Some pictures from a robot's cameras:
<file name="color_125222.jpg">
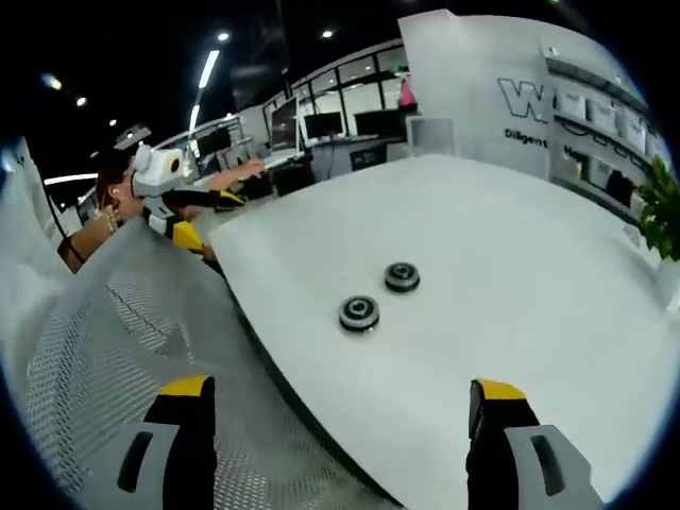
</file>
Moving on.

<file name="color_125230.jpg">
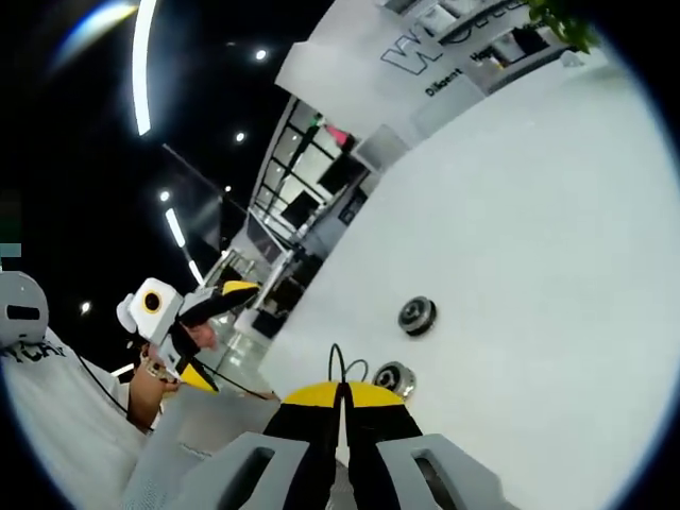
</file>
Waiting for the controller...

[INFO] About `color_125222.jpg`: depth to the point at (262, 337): 0.239 meters
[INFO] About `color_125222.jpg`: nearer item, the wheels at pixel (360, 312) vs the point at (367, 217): The wheels at pixel (360, 312)
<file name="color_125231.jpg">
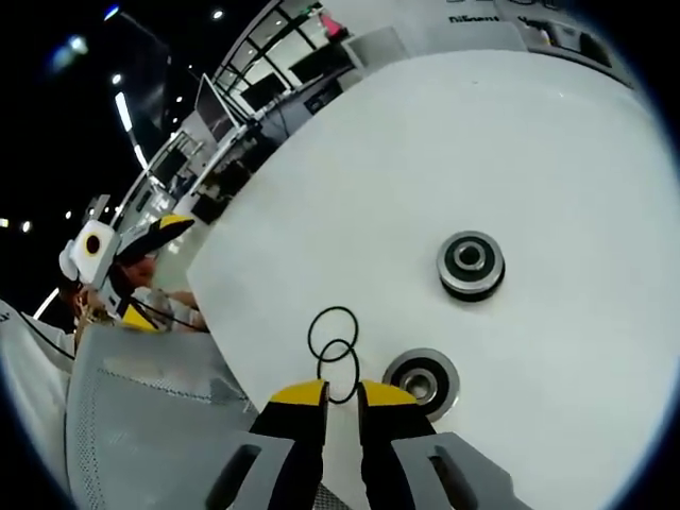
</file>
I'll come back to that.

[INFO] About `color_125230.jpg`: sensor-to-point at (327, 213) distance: 2.357 meters
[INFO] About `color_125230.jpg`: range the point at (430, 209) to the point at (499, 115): 0.403 meters
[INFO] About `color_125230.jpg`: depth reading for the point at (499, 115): 0.382 meters
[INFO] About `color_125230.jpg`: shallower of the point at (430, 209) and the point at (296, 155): The point at (430, 209)
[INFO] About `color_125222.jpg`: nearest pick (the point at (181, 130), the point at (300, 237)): The point at (300, 237)
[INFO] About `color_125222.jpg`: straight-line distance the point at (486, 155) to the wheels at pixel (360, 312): 1.306 meters
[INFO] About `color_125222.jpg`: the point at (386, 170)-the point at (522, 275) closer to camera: The point at (522, 275)
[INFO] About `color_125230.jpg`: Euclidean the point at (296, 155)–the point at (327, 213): 2.188 meters
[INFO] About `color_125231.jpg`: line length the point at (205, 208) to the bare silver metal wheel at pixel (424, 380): 4.169 meters
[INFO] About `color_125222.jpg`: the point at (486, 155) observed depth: 0.966 meters
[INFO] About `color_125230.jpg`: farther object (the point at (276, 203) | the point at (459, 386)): The point at (276, 203)
